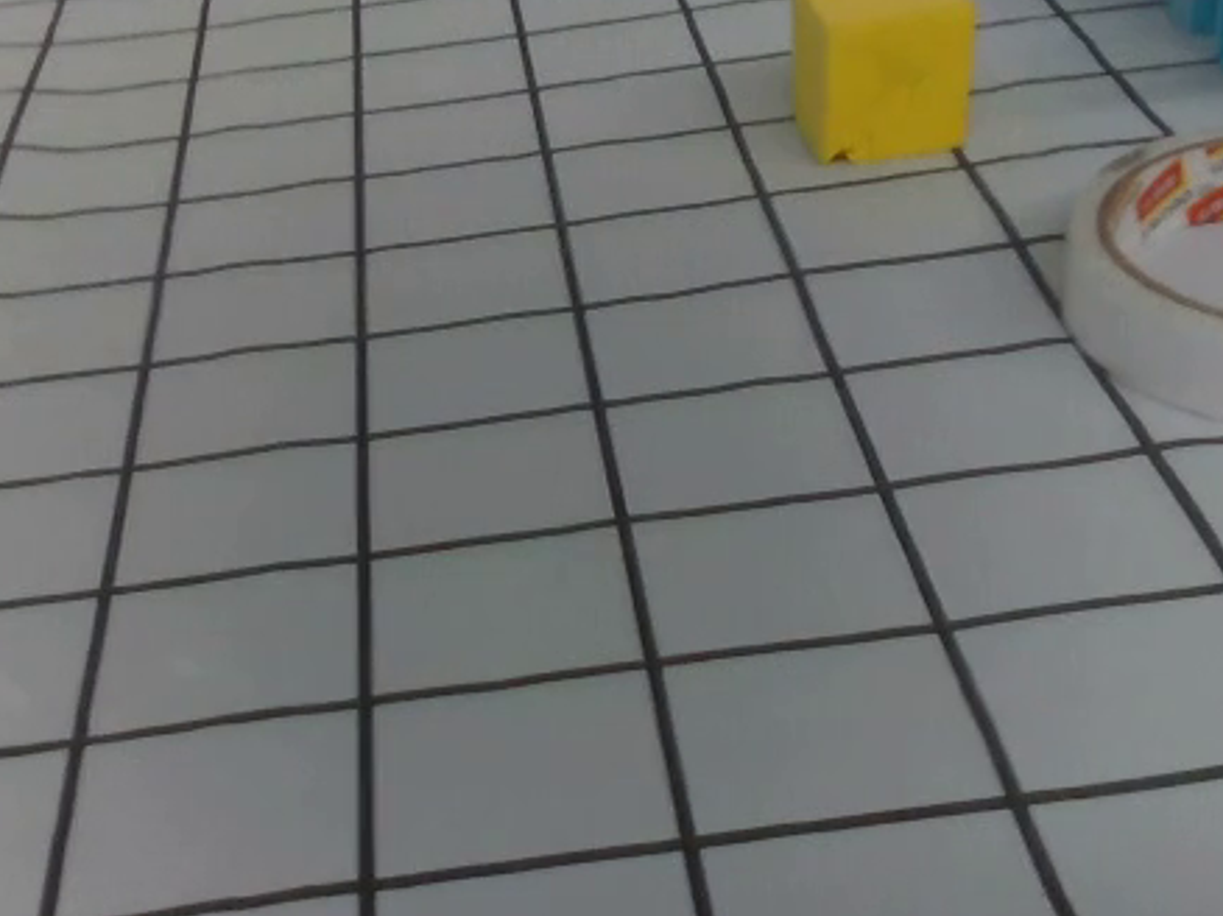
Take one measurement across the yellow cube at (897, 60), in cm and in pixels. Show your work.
Physical size ≈ 4.7 cm
Opposite edges: (794, 60), (973, 60)
Apparent size = 973 - 794 = 179 px
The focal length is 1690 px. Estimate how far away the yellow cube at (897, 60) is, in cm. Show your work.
Distance from the camera = focal length * physical size / apparent size = 1690 * 4.7 / 179 = 44.4 cm
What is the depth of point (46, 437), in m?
0.404
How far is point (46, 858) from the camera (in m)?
0.296
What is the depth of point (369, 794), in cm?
29.9
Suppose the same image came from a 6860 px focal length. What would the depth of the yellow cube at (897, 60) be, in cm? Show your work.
Distance from the camera = focal length * physical size / apparent size = 6860 * 4.7 / 179 = 180.1 cm
